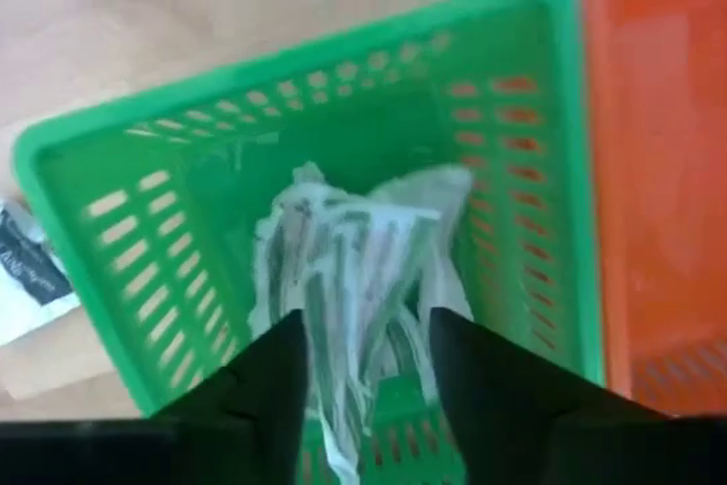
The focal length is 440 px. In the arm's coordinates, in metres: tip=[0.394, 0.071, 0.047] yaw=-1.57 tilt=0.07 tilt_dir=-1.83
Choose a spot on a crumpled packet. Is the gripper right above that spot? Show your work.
Crumpled packet: pixel (354, 275)
Where the gripper would land: (361, 307)
Gap right in the picture ≈ -0.002 m
Gap up in the picture ≈ 0.009 m
Picture right, in the arm's axes = (cos(yaw), sin(yaw)) = (cos(-1.57), sin(-1.57)) = (0.001, -1.000)
Picture up, in the arm's axes = (-sin(yaw), cos(yaw)) = (1.000, 0.001)
Move = gap right · picture right + gap up · picture up = -0.002 · (0.001, -1.000) + 0.009 · (1.000, 0.001) = (0.009, 0.002) m
Goal = tip + move = (0.394, 0.071) + (0.009, 0.002) = (0.403, 0.073) m
Length of the move = √(0.009² + 0.002²) = 0.009 m
Lined up (within 0.02 m)? 0.009 < 0.02, so yes
